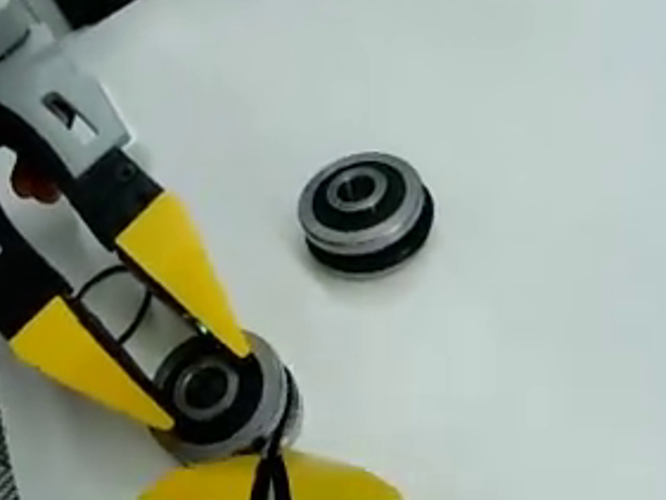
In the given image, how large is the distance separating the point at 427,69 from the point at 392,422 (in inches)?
6.72

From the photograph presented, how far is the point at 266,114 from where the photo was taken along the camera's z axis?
0.243 m

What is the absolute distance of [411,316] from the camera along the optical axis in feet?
0.491

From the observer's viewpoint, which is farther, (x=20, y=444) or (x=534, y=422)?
(x=20, y=444)

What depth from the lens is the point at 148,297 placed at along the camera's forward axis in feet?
0.600

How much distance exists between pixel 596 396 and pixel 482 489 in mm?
38

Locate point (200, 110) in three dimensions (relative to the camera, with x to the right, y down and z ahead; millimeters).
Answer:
(-74, -79, 268)

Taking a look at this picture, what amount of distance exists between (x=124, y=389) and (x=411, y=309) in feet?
0.281

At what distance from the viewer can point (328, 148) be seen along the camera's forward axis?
21.3 centimetres

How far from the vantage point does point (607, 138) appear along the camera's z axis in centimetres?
17.2

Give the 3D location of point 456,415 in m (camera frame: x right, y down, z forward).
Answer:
(0.034, 0.044, 0.126)

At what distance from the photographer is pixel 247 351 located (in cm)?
13.3

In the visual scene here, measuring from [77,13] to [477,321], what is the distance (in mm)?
3192

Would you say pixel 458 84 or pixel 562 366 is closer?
pixel 562 366

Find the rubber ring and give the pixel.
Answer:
(221, 361)

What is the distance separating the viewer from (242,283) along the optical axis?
0.580 feet

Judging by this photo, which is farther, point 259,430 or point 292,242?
point 292,242

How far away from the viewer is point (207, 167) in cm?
22.8
